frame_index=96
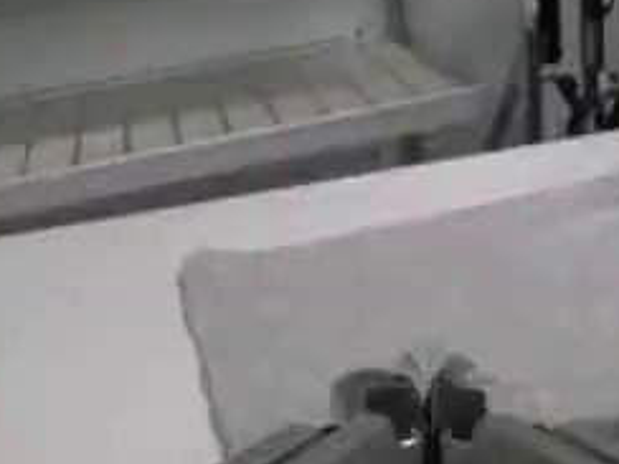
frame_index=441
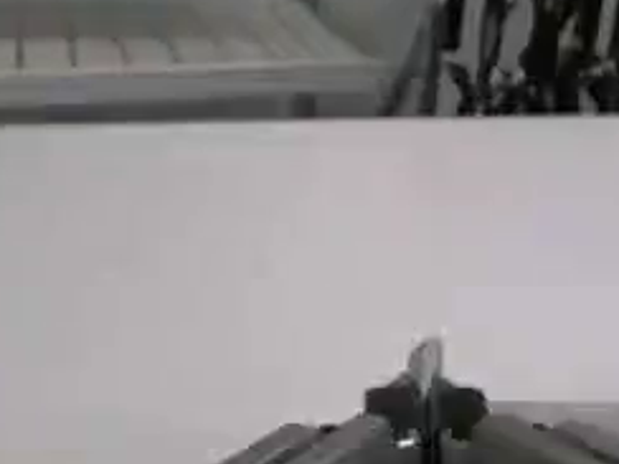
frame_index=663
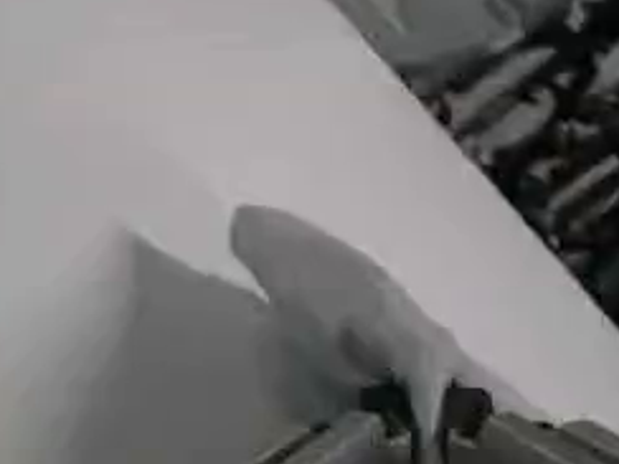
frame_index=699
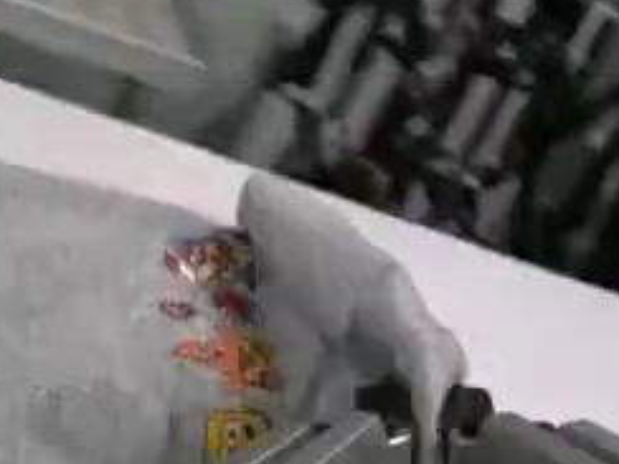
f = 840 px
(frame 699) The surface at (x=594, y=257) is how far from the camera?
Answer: 136.5 centimetres
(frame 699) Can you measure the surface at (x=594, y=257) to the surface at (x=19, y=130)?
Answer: 109.3 centimetres
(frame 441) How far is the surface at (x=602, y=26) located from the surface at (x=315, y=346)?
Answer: 112.3 centimetres
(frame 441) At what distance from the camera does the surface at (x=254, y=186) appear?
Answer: 54.7 centimetres
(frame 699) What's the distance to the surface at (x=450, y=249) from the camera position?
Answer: 63.2 centimetres
